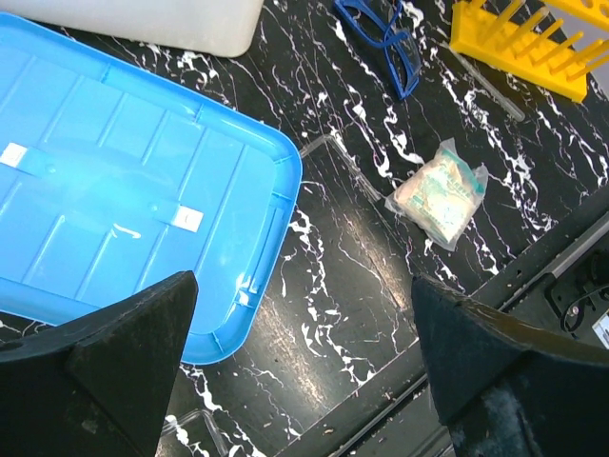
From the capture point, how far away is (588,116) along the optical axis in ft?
1.850

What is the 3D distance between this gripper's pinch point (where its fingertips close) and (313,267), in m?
0.233

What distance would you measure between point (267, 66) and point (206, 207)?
0.602 feet

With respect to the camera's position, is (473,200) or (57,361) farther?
(473,200)

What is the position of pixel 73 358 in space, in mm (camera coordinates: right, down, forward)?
(-45, 25, 71)

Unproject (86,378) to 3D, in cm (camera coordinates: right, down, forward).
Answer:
(-4.5, 3.0, 7.5)

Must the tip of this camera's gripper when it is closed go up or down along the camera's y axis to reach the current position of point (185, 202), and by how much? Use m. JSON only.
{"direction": "up", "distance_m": 0.047}

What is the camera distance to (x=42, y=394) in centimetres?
6.3

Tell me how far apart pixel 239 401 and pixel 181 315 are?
0.237 metres

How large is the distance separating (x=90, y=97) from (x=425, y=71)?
1.301 ft

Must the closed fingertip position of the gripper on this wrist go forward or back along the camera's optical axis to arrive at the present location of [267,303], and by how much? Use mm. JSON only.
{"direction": "forward", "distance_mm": 211}

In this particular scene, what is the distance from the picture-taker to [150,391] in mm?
107

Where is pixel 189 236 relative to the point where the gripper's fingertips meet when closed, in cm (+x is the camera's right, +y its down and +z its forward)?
(-10.5, -1.5, 19.4)

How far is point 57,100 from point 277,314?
285 mm

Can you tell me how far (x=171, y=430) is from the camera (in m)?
0.312

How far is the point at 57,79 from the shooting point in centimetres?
34.2

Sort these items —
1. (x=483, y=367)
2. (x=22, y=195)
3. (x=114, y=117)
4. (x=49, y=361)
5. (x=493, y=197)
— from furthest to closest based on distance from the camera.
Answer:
(x=493, y=197) > (x=114, y=117) > (x=22, y=195) > (x=483, y=367) > (x=49, y=361)

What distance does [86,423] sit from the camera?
7.6cm

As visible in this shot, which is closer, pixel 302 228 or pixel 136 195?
pixel 136 195

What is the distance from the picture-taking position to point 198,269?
1.114 feet

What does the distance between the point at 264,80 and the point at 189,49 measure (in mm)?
83

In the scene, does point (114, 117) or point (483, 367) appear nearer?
point (483, 367)

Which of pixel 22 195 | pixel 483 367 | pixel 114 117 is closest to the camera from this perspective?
pixel 483 367

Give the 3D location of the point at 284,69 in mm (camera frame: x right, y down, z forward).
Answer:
(-25, -186, 424)

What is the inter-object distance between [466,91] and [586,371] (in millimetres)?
522

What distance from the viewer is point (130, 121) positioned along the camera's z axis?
35.2 cm

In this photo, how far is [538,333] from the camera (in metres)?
0.085
